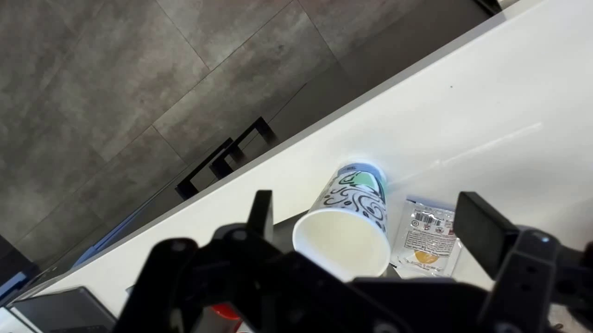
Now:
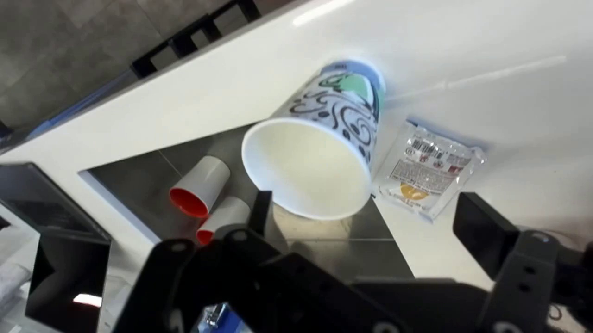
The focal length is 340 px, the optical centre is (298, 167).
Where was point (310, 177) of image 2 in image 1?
[344, 250]
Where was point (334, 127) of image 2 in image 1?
[357, 210]
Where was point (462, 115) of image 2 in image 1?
[447, 190]
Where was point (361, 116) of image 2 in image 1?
[373, 200]
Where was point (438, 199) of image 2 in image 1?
[447, 259]
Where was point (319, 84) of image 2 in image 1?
[339, 182]
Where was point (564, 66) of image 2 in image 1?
[504, 147]
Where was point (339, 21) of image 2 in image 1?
[344, 138]
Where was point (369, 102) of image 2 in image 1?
[376, 190]
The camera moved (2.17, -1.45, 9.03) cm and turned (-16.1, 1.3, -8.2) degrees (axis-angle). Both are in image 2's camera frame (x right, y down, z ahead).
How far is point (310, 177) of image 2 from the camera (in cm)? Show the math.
In image 1: (344, 250)
Lens distortion: small
With the camera's turn undone = (344, 250) rotated by (16.1, -1.3, 8.2) degrees = (330, 158)
Parallax in x = 330 − 310 = 20 px
Pixels from centre = 330 − 298 = 32 px
Depth = (focal length × move right − pixels from centre × move ahead) / parallax = (340 × 2.17 − 32 × 9.03) / 20 = (737.8 − 288.96) / 20 = 448.84 / 20 = 22.4 cm
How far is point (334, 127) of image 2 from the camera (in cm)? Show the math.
In image 1: (357, 210)
Lens distortion: small
With the camera's turn undone = (357, 210) rotated by (16.1, -1.3, 8.2) degrees = (349, 122)
Parallax in x = 349 − 334 = 15 px
Pixels from centre = 349 − 298 = 51 px
Depth = (focal length × move right − pixels from centre × move ahead) / parallax = (340 × 2.17 − 51 × 9.03) / 15 = (737.8 − 460.53) / 15 = 277.27 / 15 = 18.5 cm
